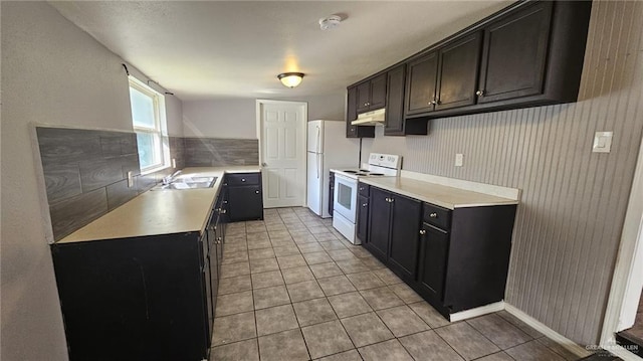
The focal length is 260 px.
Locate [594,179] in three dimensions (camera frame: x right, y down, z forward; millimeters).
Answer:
(1596, -6, 1549)

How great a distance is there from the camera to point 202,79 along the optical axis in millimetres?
3182

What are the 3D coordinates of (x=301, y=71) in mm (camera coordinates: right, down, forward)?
(-222, -1227, 2994)

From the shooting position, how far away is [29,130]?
3.89ft

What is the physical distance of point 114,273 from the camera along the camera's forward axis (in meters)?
1.40

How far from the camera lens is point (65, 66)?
4.87 feet

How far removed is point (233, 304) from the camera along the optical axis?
2174 mm

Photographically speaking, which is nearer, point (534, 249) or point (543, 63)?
point (543, 63)

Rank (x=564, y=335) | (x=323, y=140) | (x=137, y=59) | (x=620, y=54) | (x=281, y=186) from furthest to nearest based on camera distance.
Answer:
(x=281, y=186), (x=323, y=140), (x=137, y=59), (x=564, y=335), (x=620, y=54)

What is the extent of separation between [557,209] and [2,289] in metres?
2.88

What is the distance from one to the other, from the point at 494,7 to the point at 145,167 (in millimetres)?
3385

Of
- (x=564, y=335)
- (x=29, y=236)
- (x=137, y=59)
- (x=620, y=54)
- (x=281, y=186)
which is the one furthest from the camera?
(x=281, y=186)

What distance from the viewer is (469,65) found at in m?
1.95

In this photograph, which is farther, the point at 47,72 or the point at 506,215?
the point at 506,215

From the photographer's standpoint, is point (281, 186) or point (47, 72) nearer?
point (47, 72)

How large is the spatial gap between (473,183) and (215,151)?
13.4 feet

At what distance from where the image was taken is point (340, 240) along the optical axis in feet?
11.6

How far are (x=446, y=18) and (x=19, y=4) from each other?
2.22m

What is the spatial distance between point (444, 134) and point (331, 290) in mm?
1860

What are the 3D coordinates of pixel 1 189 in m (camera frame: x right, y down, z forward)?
(-1.25, 0.04, 1.03)

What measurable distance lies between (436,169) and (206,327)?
7.95 ft

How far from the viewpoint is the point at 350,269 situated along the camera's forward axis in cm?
276

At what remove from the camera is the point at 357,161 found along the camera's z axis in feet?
14.5
